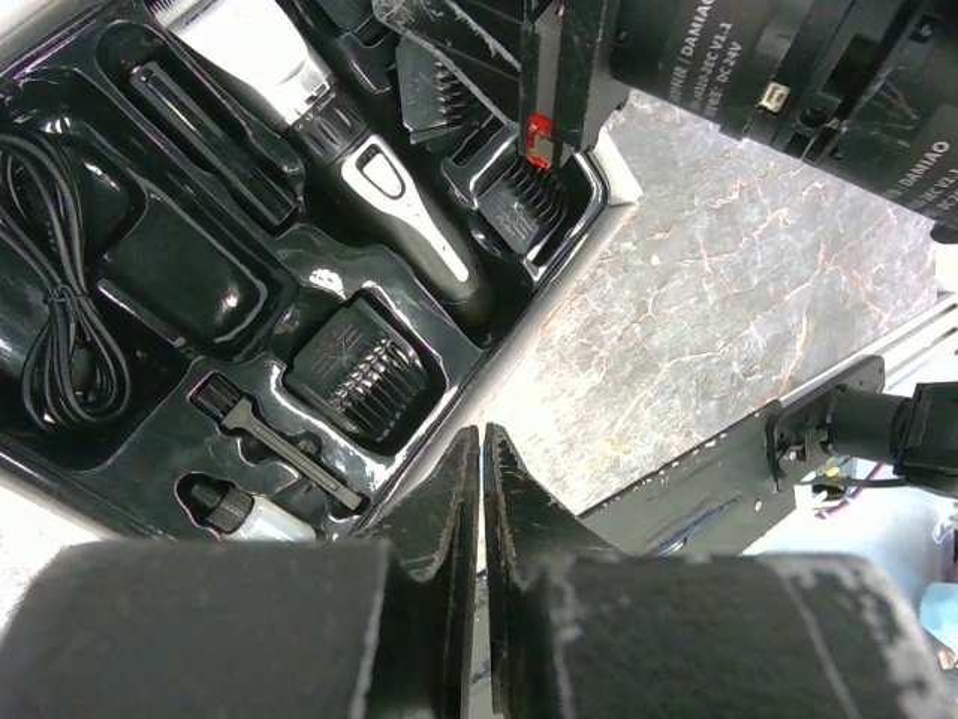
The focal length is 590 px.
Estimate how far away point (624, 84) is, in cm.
16.0
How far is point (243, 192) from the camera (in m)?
0.214
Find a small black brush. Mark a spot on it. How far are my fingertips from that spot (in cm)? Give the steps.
Where the fingertips would meet: pixel (480, 435), depth ≈ 14.9 cm
Small black brush: pixel (217, 396), depth ≈ 21.5 cm
Forward = object depth − fingertip depth = 21.5 − 14.9 = 6.6 cm
Right of the fingertips ≈ -9.8 cm
Down from the fingertips ≈ -0.6 cm
Distance = √(forward² + right² + down²) = √(6.6² + (-9.8)² + (-0.6)²) = 11.8 cm
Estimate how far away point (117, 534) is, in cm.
19.8
